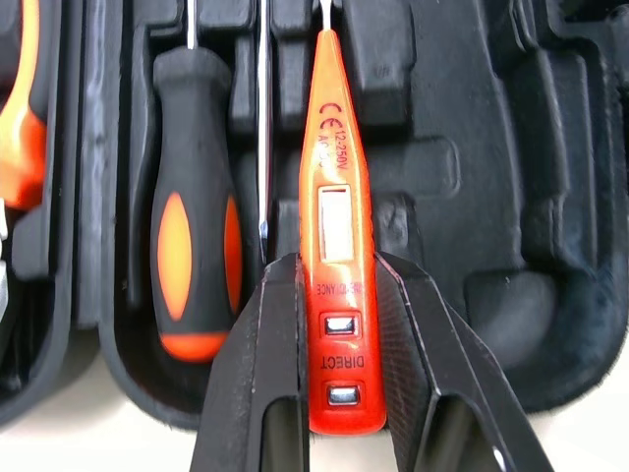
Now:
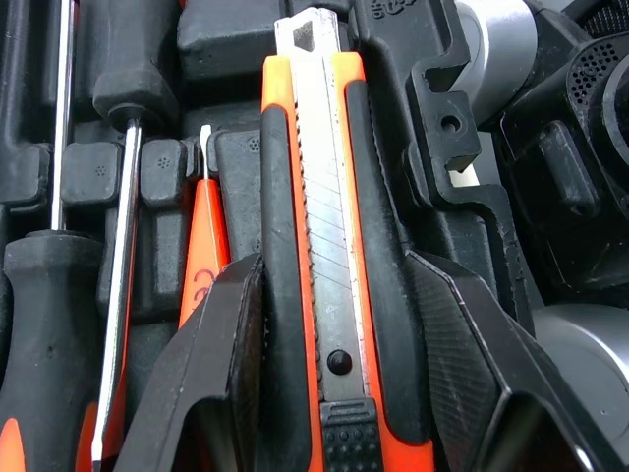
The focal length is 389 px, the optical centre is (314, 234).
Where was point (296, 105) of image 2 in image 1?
out of view
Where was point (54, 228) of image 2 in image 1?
[192, 49]
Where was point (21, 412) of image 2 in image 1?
[181, 189]
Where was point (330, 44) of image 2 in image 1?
out of view
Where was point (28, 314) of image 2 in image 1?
[179, 116]
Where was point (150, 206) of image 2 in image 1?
[281, 33]
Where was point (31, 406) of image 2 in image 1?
[191, 186]
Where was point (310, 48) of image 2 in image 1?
out of view
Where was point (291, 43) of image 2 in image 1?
out of view
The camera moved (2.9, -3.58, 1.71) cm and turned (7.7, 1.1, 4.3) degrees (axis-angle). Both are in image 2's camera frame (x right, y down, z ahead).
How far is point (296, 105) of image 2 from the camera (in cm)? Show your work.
Same point in image 1: out of view, so can't triangulate
Depth by eye ~ 10.6 cm
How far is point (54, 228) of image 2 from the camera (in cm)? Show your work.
Same point in image 1: (192, 49)
Lens distortion: small
Without the rotation = (192, 49) rotated by (-7.7, -1.1, -4.3) degrees = (179, 118)
Disparity in x = 179 - 54 = 125 px
Pixels from centre = 179 - 314 = -135 px
Depth = (focal length * move right - pixels from centre * move ahead) / disparity = (389 * 2.9 - (-135) * 1.71) / 125 = (1128.1 - (-230.85)) / 125 = 1358.95 / 125 = 10.9 cm
